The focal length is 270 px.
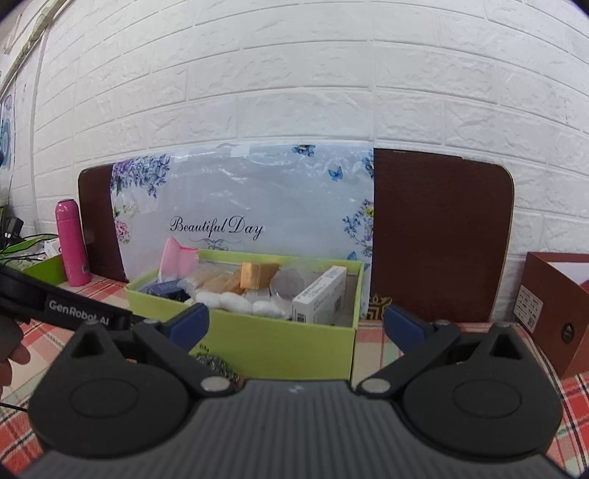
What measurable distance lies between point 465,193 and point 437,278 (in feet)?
0.413

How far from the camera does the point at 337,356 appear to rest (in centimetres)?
23.4

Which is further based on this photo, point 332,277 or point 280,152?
point 280,152

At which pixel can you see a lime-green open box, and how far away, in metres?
[276, 343], 0.246 metres

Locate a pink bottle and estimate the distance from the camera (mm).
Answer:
(72, 243), 466 mm

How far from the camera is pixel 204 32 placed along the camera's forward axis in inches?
14.13

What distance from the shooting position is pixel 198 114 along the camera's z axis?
1.322 ft

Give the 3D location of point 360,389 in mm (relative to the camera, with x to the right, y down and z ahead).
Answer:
(15, 35, 55)

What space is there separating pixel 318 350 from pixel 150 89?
0.517 meters

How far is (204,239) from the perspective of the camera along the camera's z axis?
43.1 centimetres

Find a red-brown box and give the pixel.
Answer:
[552,313]

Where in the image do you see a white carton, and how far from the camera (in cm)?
(320, 295), 29.3 cm

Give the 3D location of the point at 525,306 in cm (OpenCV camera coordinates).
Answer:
(35.6, 10.6, 30.1)

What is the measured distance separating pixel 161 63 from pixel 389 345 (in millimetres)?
601

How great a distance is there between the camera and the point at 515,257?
334 millimetres

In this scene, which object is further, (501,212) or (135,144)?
(135,144)

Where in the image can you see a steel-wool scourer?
(214, 363)

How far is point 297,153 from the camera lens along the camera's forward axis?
36.1 centimetres

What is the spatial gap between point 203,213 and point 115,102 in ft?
1.130

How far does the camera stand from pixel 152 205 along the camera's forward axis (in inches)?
17.23

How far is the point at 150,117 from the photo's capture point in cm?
42.5

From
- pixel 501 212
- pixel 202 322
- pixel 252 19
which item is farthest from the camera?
pixel 252 19
